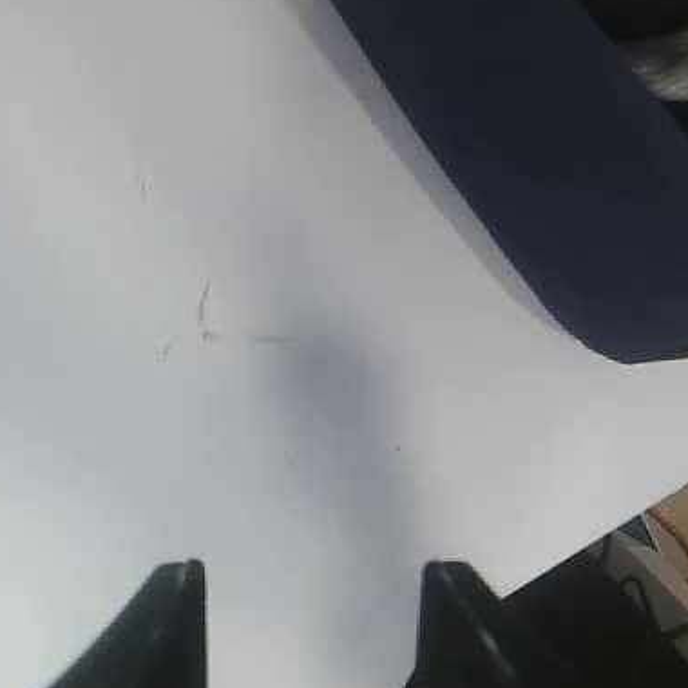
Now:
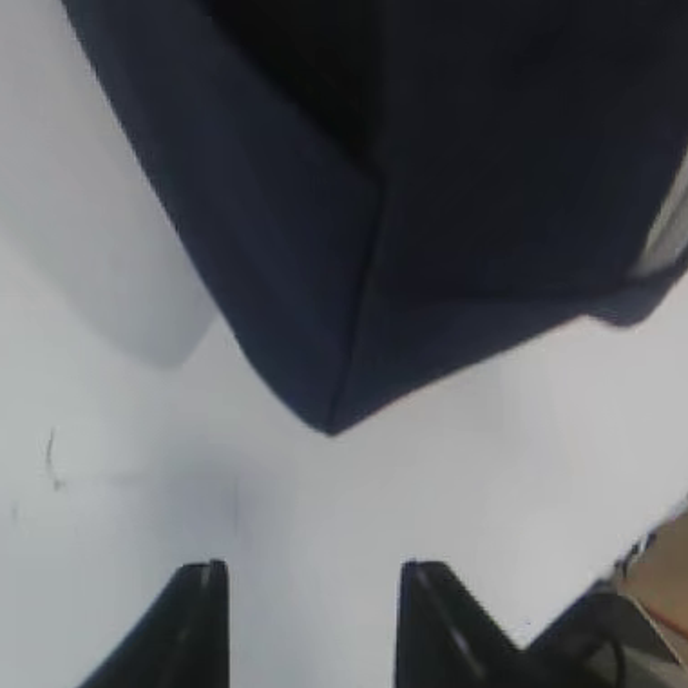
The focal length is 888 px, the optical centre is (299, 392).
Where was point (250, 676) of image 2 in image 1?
[352, 529]
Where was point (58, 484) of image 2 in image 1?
[207, 334]
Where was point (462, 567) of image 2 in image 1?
[553, 464]
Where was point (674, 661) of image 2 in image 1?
[651, 545]
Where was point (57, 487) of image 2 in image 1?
[206, 337]
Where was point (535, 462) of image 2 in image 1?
[637, 379]
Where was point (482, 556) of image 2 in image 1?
[572, 457]
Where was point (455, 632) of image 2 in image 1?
on the gripper
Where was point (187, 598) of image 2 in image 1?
on the gripper
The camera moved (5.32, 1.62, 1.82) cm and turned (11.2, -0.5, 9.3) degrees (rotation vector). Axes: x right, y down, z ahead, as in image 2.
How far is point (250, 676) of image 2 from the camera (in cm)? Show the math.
Same point in image 1: (352, 529)
Lens distortion: small
With the camera's turn undone = (352, 529) rotated by (-11.2, 0.5, -9.3) degrees = (400, 702)
Parallax in x = 400 - 250 = 150 px
Pixels from centre = 400 - 299 = 101 px
Depth = (focal length * move right - pixels from centre * move ahead) / parallax = (888 * 5.32 - 101 * 1.82) / 150 = (4724.16 - 183.82) / 150 = 4540.34 / 150 = 30.3 cm
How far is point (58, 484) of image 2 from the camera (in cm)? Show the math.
Same point in image 1: (207, 334)
Lens distortion: small
With the camera's turn undone = (207, 334) rotated by (-11.2, 0.5, -9.3) degrees = (220, 523)
Parallax in x = 220 - 58 = 162 px
Pixels from centre = 220 - 299 = -79 px
Depth = (focal length * move right - pixels from centre * move ahead) / parallax = (888 * 5.32 - (-79) * 1.82) / 162 = (4724.16 - (-143.78)) / 162 = 4867.94 / 162 = 30.0 cm
